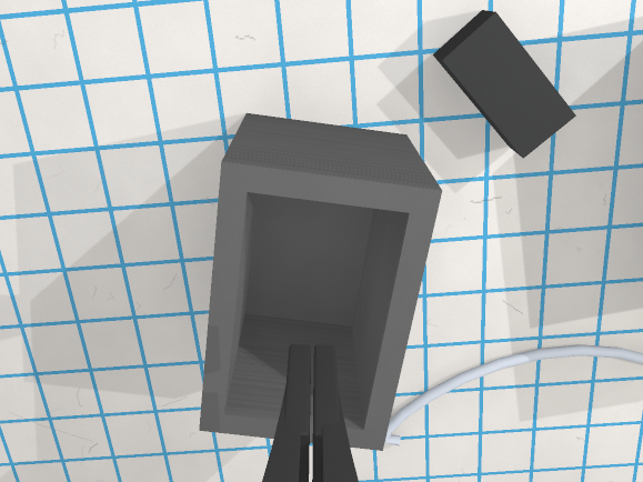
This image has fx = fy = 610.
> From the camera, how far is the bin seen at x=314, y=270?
0.259 m
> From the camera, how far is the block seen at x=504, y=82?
0.215 m
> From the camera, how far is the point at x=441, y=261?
0.261 m
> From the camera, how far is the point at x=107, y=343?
0.275 m
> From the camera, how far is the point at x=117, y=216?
0.251 m
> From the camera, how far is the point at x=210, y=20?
0.222 m
